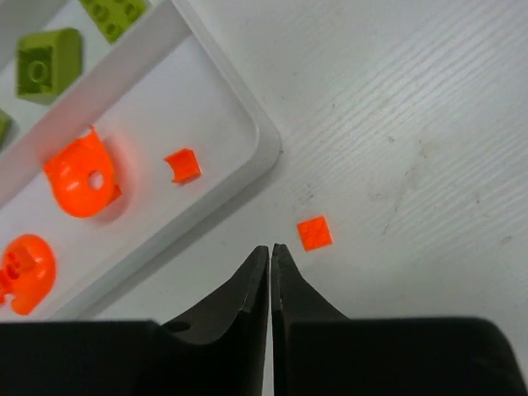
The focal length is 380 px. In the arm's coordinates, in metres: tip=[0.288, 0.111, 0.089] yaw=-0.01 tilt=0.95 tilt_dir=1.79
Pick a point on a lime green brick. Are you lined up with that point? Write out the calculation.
Lime green brick: pixel (49, 56)
Going straight down, the gripper lands at: (311, 243)
Offset right in the image ≈ -0.161 m
Offset up in the image ≈ 0.118 m
Image right, in the arm's axes = (cos(yaw), sin(yaw)) = (cos(-0.01), sin(-0.01)) = (1.000, -0.010)
Image up, in the arm's axes = (-sin(yaw), cos(yaw)) = (0.010, 1.000)
Move = offset right · image right + offset up · image up = -0.161 · (1.000, -0.010) + 0.118 · (0.010, 1.000) = (-0.160, 0.120) m
Goal = tip + move = (0.288, 0.111) + (-0.160, 0.120) = (0.128, 0.231) m
Length of the move = √((-0.160)² + 0.120²) = 0.200 m
Lined up (within 0.02 m)? 0.200 ≥ 0.02, so no
